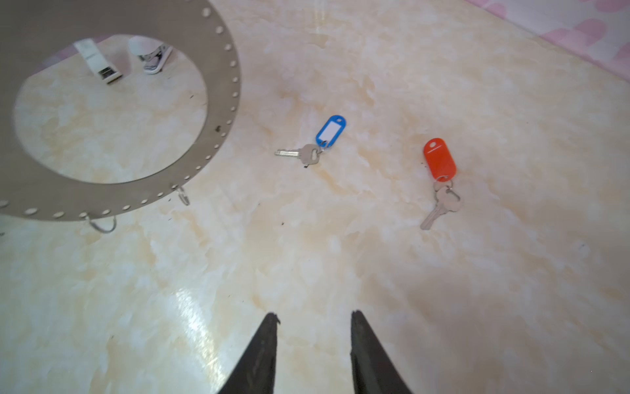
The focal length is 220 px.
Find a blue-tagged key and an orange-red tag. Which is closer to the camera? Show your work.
Blue-tagged key: at (333, 127), depth ≈ 26.5 cm
Orange-red tag: at (440, 162), depth ≈ 22.6 cm
Compare the depths: 22.6 < 26.5
Answer: orange-red tag
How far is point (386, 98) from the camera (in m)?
0.28
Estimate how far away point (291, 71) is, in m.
0.31
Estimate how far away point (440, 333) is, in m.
0.18
